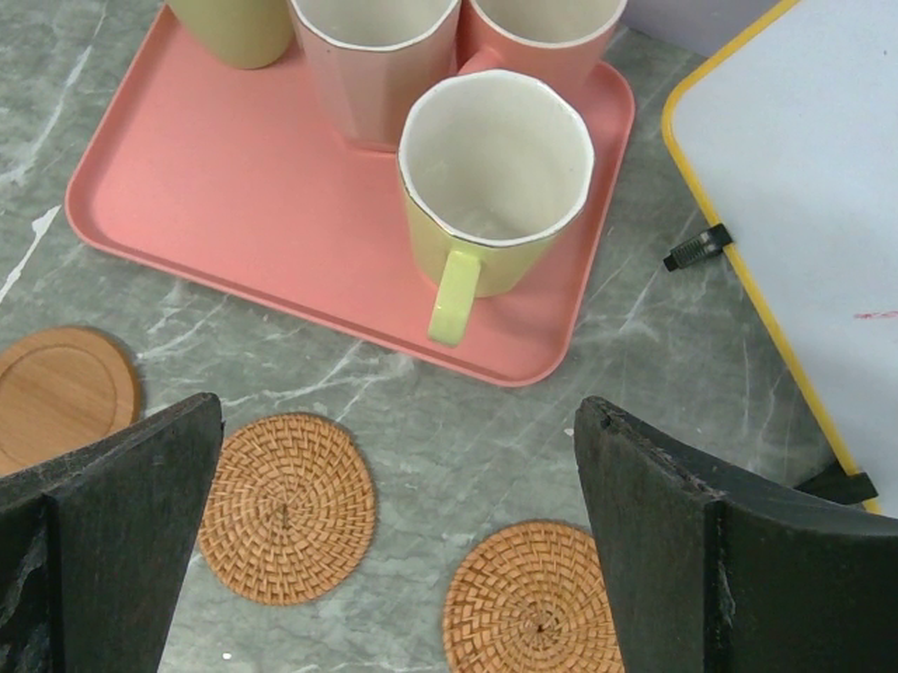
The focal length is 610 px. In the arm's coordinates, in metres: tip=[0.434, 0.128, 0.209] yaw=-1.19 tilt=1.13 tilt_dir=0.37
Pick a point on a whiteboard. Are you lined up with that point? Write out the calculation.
Whiteboard: at (836, 147)
Spot straight below the gripper: (407, 459)
Error right in the picture ~ 0.210 m
Error up in the picture ~ 0.145 m
Picture right, in the arm's axes = (cos(yaw), sin(yaw)) = (cos(-1.19), sin(-1.19)) = (0.372, -0.928)
Picture up, in the arm's axes = (-sin(yaw), cos(yaw)) = (0.928, 0.372)
Move = error right * picture right + error up * picture up = 0.210 * (0.372, -0.928) + 0.145 * (0.928, 0.372) = (0.213, -0.141) m
Target = tip + move = (0.434, 0.128) + (0.213, -0.141) = (0.647, -0.013) m
Length of the move = sqrt(0.213**2 + (-0.141)**2) = 0.255 m
Lined up (within 0.02 m)? 0.255 >= 0.02, so no
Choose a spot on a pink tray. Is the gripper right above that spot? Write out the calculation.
Pink tray: at (222, 189)
Spot straight below the gripper: (407, 459)
Error right in the picture ~ -0.114 m
Error up in the picture ~ 0.160 m
Picture right, in the arm's axes = (cos(yaw), sin(yaw)) = (cos(-1.19), sin(-1.19)) = (0.372, -0.928)
Picture up, in the arm's axes = (-sin(yaw), cos(yaw)) = (0.928, 0.372)
Move = error right * picture right + error up * picture up = -0.114 * (0.372, -0.928) + 0.160 * (0.928, 0.372) = (0.106, 0.165) m
Target = tip + move = (0.434, 0.128) + (0.106, 0.165) = (0.540, 0.293) m
Length of the move = sqrt(0.106**2 + 0.165**2) = 0.196 m
Lined up (within 0.02 m)? 0.196 >= 0.02, so no
